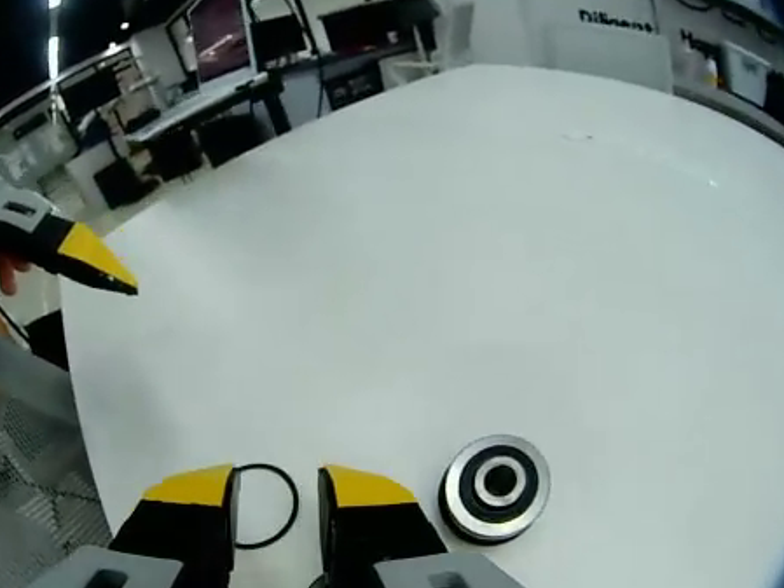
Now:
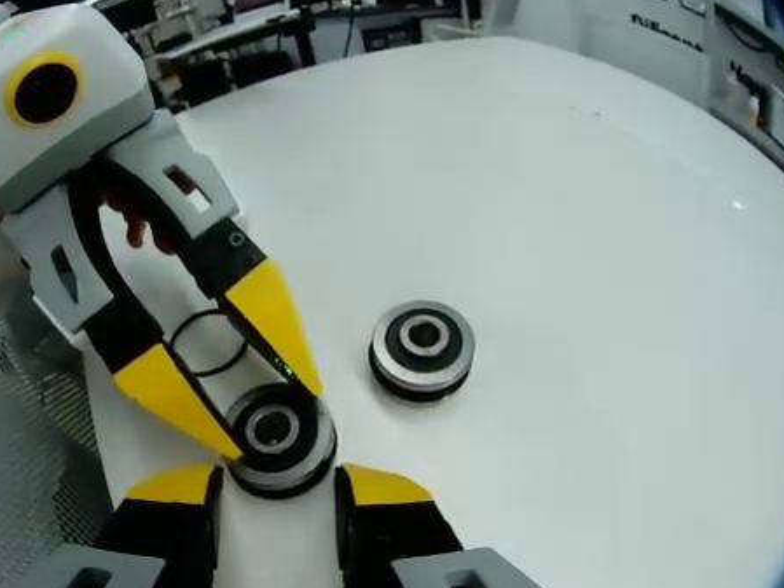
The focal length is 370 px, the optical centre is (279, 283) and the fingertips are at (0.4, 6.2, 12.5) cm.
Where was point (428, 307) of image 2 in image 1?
[497, 445]
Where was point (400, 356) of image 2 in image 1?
[475, 508]
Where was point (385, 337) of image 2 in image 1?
[458, 486]
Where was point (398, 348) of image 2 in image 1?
[474, 499]
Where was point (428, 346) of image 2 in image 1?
[505, 494]
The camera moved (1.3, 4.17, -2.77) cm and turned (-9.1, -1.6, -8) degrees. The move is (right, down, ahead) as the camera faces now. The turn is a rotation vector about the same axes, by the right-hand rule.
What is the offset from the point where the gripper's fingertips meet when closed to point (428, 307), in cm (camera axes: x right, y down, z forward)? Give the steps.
Match in image 1: (497, 445)
Lens distortion: too large to triangulate
Estimated depth ≈ 14.5 cm
Right of the camera ≈ 6.2 cm
Down from the camera ≈ 1.0 cm
Offset = (right, down, depth) - fingertips = (6.2, 1.0, 14.5) - (0.4, 6.2, 12.5) = (5.8, -5.2, 2.0) cm
Between the fingers? no
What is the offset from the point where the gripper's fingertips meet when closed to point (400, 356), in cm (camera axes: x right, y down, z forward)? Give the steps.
Match in image 1: (475, 508)
Lens distortion: too large to triangulate
Estimated depth ≈ 13.2 cm
Right of the camera ≈ 4.6 cm
Down from the camera ≈ 2.7 cm
Offset = (right, down, depth) - fingertips = (4.6, 2.7, 13.2) - (0.4, 6.2, 12.5) = (4.2, -3.5, 0.7) cm
Between the fingers? no
